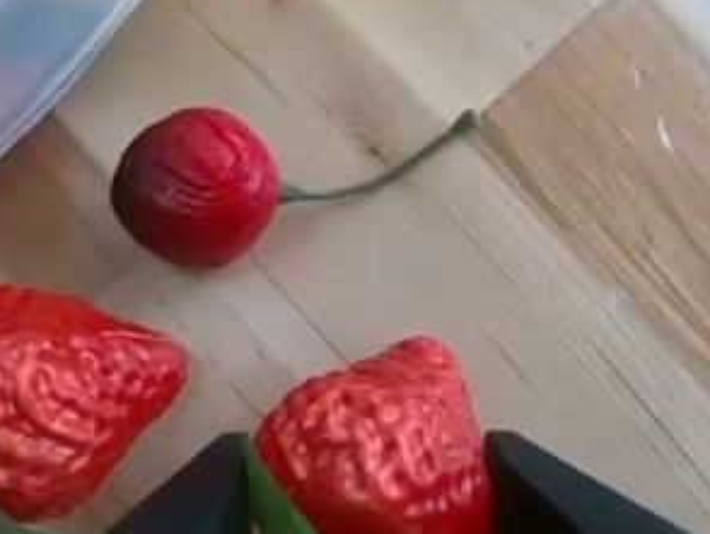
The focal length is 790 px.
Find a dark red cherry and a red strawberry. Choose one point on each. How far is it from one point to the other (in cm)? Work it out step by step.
Dark red cherry: pixel (196, 184), depth ≈ 10.5 cm
Red strawberry: pixel (377, 465), depth ≈ 9.3 cm
Gap in the image plane ≈ 4.2 cm
Depth gap = 10.5 - 9.3 = 1.2 cm
Total distance = √(gap in the image plane² + depth gap²) = √(4.2² + 1.2²) = 4.4 cm
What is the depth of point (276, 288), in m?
0.12
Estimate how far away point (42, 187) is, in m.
0.12
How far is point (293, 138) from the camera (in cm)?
12.4
